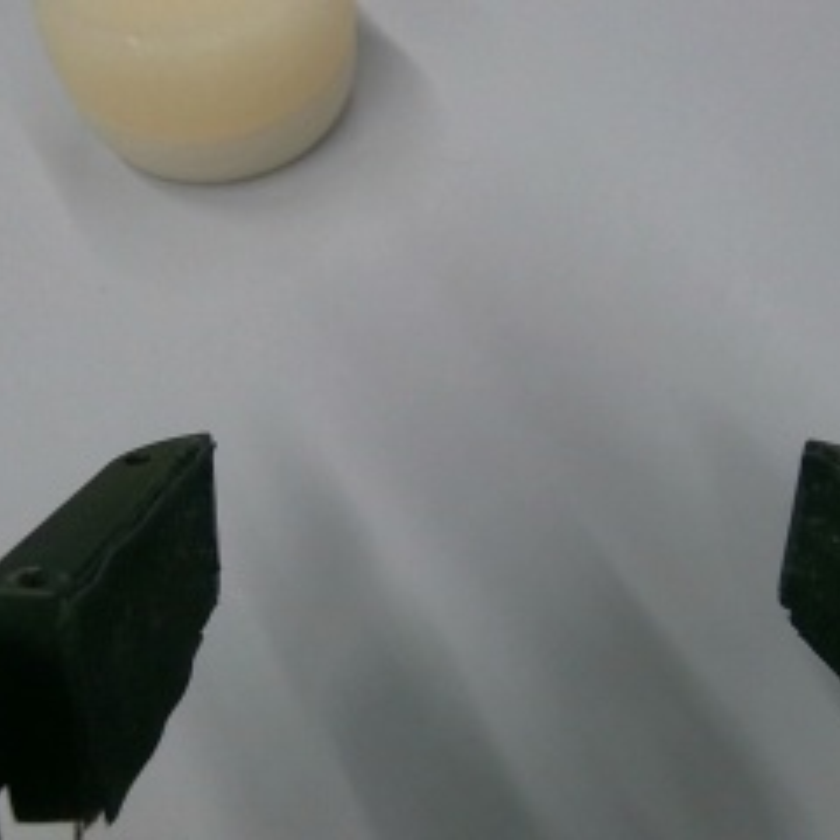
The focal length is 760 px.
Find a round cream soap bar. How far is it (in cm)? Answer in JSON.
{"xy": [201, 82], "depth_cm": 14.3}
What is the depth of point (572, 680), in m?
0.12
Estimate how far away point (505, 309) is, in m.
0.15
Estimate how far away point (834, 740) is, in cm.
11.5
